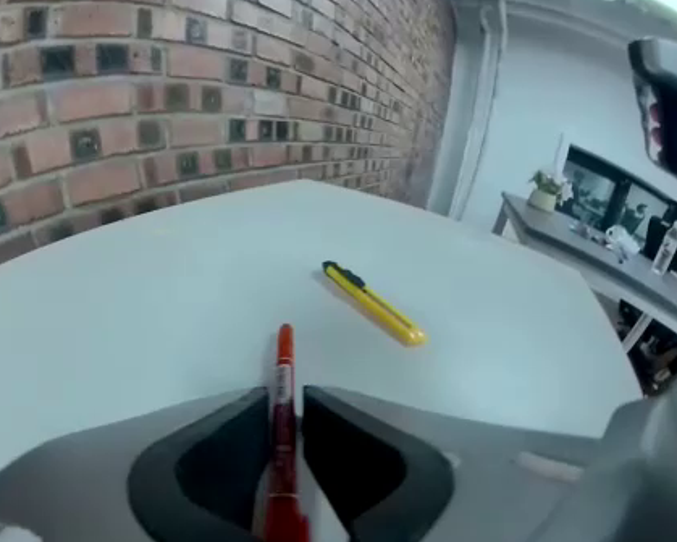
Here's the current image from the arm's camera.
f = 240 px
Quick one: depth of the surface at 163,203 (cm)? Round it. The surface at 163,203 sits about 35 cm away.
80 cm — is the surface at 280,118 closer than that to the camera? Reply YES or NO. YES
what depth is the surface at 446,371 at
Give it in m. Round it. Roughly 0.14 m.
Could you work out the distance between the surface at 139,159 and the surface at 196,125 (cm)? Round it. Just about 12 cm.
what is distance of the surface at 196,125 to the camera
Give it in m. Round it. Roughly 0.34 m.
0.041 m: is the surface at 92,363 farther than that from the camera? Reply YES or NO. YES
